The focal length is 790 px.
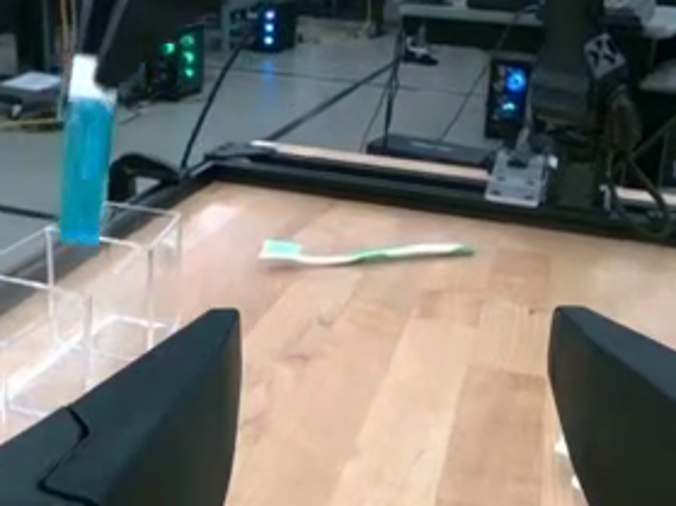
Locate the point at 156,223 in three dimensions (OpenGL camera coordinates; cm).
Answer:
(-15.9, 2.6, -68.4)

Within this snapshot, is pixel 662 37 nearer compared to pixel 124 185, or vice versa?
pixel 124 185

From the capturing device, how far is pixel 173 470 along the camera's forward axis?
0.250 feet

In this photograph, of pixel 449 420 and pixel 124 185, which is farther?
pixel 124 185

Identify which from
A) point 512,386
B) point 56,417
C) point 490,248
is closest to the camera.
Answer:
point 56,417

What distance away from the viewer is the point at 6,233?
9.069ft

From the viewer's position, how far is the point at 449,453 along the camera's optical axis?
40.7cm

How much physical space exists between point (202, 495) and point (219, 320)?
0.022 metres

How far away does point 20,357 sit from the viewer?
1.517 feet

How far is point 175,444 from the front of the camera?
7.6 cm

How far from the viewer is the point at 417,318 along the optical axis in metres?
0.545

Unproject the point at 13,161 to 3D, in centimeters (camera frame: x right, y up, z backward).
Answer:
(-148.4, 42.2, -351.9)

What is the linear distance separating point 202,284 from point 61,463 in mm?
516

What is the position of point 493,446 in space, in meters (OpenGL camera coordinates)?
(0.079, -0.099, -0.414)

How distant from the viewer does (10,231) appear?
9.156ft

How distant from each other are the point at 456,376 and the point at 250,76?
4.906m

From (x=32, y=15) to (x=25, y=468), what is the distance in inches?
186.26

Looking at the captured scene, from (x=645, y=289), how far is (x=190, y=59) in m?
4.542

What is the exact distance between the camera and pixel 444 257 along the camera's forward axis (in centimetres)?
65.1

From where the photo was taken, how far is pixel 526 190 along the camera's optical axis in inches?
30.26

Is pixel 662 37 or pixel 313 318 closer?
pixel 313 318

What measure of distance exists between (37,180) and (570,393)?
11.372 feet

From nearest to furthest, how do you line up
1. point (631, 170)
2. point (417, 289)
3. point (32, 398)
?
point (32, 398) → point (417, 289) → point (631, 170)
